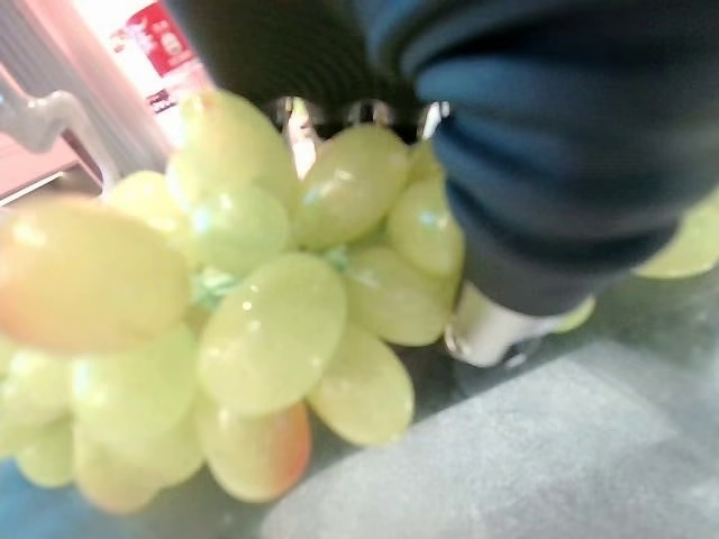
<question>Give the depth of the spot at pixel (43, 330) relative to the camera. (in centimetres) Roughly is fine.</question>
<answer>7 centimetres</answer>
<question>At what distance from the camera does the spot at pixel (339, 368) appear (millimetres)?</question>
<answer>87 millimetres</answer>
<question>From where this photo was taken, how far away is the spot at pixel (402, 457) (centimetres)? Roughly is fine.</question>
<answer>10 centimetres</answer>
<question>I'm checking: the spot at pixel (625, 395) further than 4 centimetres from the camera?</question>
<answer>yes</answer>
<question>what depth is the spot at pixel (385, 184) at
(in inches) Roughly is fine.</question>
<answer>3 inches</answer>
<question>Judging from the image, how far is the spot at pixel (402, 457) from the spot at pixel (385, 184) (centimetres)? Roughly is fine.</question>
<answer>8 centimetres</answer>
